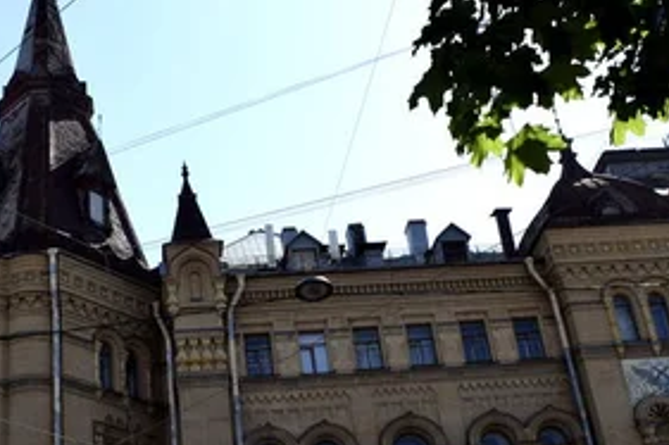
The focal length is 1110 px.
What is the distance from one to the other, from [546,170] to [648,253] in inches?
1138

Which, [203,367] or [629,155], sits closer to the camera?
[203,367]

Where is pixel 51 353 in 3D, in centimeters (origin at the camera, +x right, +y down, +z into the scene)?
(-799, 369, 3067)

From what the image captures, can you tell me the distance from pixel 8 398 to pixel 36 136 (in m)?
11.0

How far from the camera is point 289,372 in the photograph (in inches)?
1306

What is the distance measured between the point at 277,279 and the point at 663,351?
11573 millimetres

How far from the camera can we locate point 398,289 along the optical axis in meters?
34.7

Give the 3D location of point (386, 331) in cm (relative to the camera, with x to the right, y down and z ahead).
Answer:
(157, 335, 3425)

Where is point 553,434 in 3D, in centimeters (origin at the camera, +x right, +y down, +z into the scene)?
(639, 625, 3341)

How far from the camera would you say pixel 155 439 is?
32698 mm

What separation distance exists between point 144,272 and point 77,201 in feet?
11.2

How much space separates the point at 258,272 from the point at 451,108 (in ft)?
94.1

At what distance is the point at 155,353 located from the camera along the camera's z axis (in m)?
34.0

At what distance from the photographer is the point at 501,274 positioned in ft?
116

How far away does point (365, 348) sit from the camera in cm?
3411

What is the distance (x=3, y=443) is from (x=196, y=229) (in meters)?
8.97

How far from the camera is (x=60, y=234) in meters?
33.0

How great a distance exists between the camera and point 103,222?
35.9 meters

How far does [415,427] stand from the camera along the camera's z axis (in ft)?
108

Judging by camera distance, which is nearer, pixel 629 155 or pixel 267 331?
pixel 267 331

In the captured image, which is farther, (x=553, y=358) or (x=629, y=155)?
(x=629, y=155)
